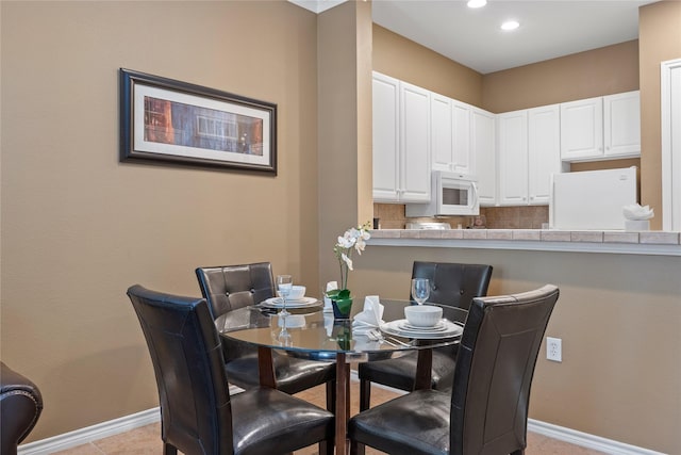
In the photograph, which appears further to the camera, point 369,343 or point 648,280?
point 648,280

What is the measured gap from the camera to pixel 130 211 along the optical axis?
260 centimetres

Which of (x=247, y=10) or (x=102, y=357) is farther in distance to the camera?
(x=247, y=10)

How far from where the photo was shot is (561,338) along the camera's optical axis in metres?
2.44

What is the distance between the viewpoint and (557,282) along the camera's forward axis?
244cm

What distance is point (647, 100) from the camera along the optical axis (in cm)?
373

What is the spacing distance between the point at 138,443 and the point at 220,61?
2.30m

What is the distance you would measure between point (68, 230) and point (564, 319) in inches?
102

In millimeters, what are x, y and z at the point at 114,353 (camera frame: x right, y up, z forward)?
(-1235, -686, 2549)

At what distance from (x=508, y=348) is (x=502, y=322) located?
4.5 inches

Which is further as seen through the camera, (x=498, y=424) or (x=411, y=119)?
(x=411, y=119)

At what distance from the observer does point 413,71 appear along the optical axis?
15.1 ft

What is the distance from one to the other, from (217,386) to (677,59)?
13.5 ft

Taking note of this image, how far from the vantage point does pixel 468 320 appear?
4.19 feet

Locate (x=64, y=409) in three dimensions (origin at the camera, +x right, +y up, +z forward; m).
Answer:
(-1.39, -0.91, 2.34)

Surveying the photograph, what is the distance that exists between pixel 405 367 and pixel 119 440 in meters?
1.57

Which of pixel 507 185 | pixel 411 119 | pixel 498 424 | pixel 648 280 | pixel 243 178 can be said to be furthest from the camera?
pixel 507 185

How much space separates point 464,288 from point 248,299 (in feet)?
3.77

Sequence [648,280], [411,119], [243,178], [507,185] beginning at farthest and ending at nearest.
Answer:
[507,185], [411,119], [243,178], [648,280]

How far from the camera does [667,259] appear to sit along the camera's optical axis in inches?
82.8

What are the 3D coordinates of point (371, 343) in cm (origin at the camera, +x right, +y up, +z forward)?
(10, -39, 155)

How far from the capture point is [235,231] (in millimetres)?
3131

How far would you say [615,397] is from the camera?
226 centimetres
